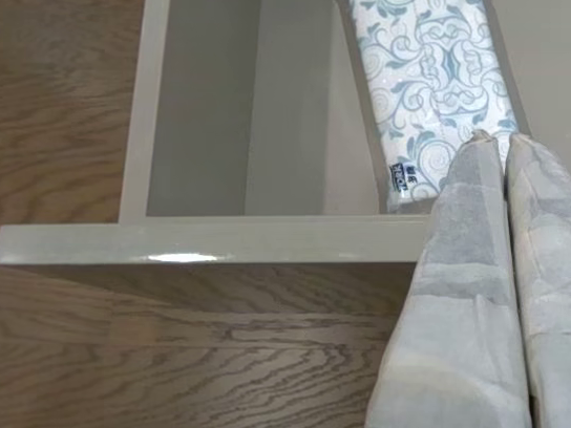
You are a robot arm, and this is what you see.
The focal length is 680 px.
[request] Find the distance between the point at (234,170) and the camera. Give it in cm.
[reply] Estimated at 52.3 centimetres.
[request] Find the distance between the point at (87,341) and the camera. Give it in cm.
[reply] Estimated at 99.0 centimetres.
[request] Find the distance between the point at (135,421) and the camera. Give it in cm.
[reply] Estimated at 94.4 centimetres.
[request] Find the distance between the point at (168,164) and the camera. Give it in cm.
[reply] Estimated at 41.6 centimetres.
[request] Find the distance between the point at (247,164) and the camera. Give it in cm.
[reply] Estimated at 54.8 centimetres.
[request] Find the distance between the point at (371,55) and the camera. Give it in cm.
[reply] Estimated at 50.5 centimetres.
